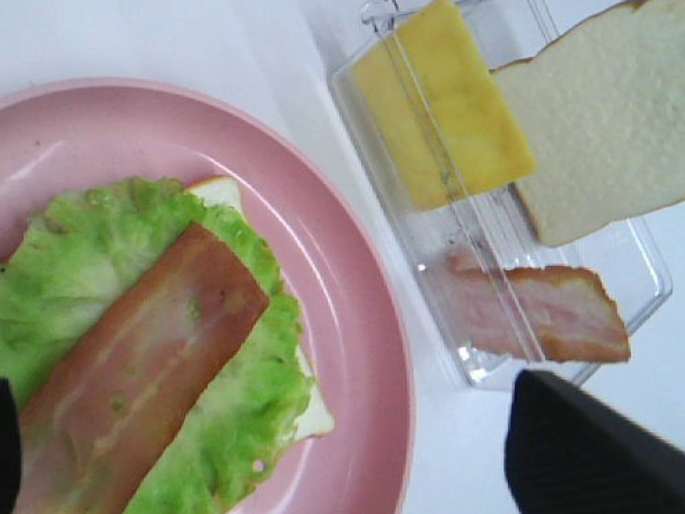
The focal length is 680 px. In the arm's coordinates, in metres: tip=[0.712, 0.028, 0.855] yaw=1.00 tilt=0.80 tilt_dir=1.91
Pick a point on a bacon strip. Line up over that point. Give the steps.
Bacon strip: pixel (133, 391)
Spot straight below the gripper: (72, 414)
Offset right in the picture ≈ 0.019 m
Offset up in the picture ≈ 0.006 m
Picture right, in the arm's axes = (cos(yaw), sin(yaw)) = (cos(1.00), sin(1.00)) = (0.540, 0.841)
Picture up, in the arm's axes = (-sin(yaw), cos(yaw)) = (-0.841, 0.540)
Move = offset right · picture right + offset up · picture up = 0.019 · (0.540, 0.841) + 0.006 · (-0.841, 0.540) = (0.005, 0.019) m
Goal = tip + move = (0.712, 0.028) + (0.005, 0.019) = (0.717, 0.047) m
Distance to move = √(0.005² + 0.019²) = 0.01965 m
Lined up before moving (within 0.02 m)? 0.01965 < 0.02, so yes
